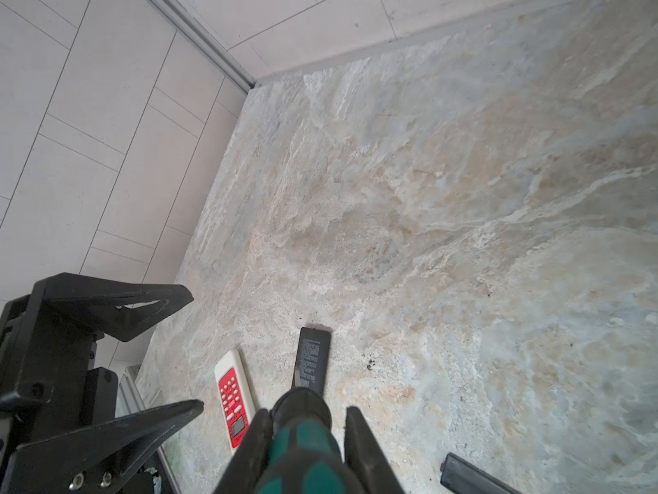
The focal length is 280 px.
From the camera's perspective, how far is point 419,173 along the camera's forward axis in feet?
1.116

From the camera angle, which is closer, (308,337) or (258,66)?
(308,337)

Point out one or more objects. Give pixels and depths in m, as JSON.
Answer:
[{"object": "black remote", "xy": [312, 359], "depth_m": 0.329}, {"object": "green-handled screwdriver", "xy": [302, 445], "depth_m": 0.067}]

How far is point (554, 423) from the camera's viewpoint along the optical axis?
212mm

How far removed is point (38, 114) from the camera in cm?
46.2

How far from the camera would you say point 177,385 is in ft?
1.609

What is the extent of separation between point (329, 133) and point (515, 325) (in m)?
0.349

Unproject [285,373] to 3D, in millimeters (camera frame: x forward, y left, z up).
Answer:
(359, 60, -160)

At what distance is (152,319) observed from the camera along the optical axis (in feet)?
0.606

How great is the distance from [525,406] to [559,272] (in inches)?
4.04

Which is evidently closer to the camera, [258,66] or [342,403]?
[342,403]

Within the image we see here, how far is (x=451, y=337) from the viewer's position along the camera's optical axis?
26.6 centimetres

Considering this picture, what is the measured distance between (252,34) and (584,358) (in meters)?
0.675

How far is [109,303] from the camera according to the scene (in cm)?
15.6

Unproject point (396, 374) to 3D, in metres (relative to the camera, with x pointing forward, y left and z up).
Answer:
(0.282, -0.067, -0.122)

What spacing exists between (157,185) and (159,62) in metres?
0.237

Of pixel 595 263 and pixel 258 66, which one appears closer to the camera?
pixel 595 263

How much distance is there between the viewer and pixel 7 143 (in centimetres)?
44.0
